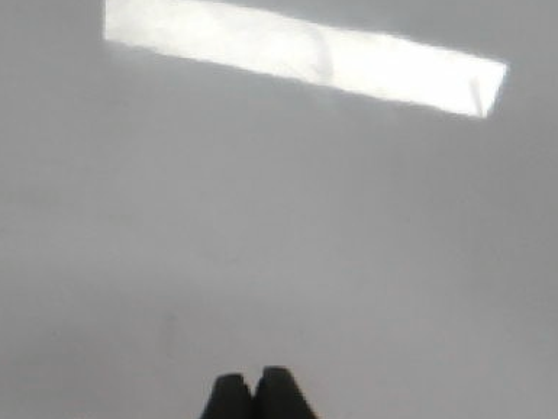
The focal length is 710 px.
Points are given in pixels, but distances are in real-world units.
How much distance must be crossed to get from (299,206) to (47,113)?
0.077 m

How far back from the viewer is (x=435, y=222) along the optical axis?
21.2 cm

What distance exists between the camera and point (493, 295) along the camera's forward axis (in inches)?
8.25

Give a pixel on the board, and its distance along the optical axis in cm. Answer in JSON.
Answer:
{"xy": [435, 264], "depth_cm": 20.9}

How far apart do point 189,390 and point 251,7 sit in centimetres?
11.5

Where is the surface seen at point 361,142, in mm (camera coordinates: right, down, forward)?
(25, -20, 214)

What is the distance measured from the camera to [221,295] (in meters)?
0.198

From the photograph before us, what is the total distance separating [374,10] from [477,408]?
0.123 meters

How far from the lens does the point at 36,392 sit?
0.189 metres

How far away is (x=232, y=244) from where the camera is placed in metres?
0.201

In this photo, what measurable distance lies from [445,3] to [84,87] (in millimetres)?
116

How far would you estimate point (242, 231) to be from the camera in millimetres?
202

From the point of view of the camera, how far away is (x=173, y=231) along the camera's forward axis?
199mm

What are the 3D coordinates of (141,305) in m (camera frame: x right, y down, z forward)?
(-0.039, 0.027, 0.196)

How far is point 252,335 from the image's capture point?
198 mm
